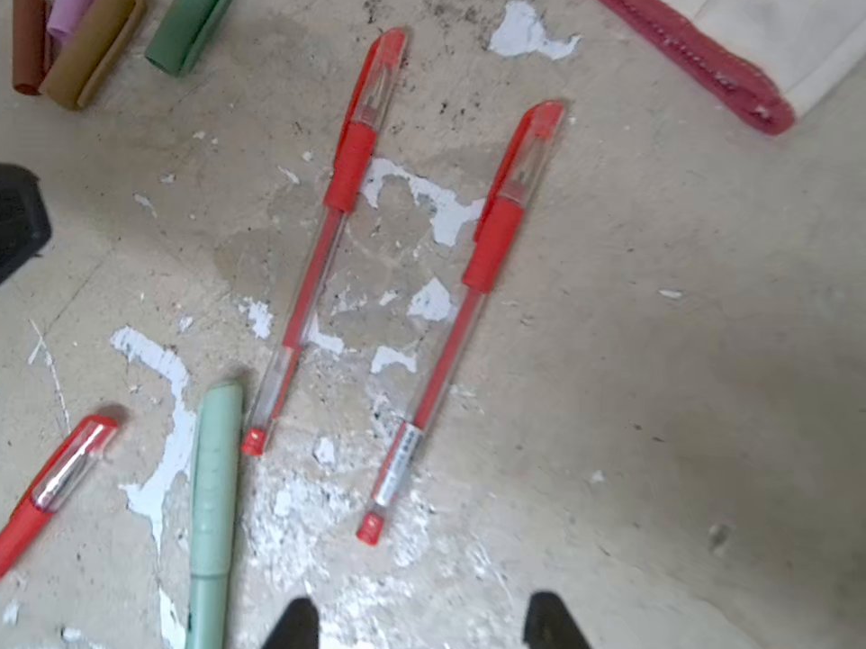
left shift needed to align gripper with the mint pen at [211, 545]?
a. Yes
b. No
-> a
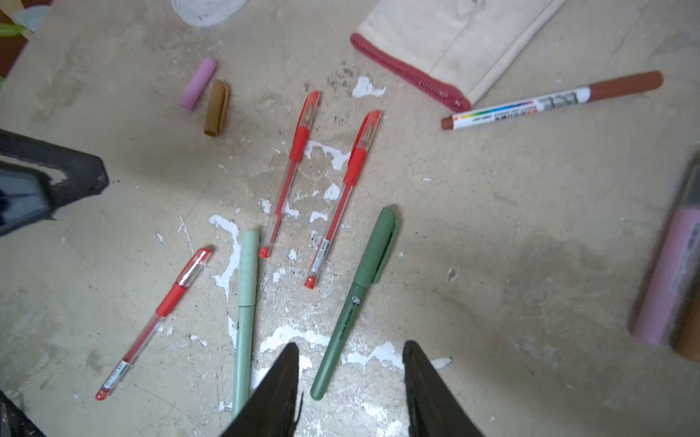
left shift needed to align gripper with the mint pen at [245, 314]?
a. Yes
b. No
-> a
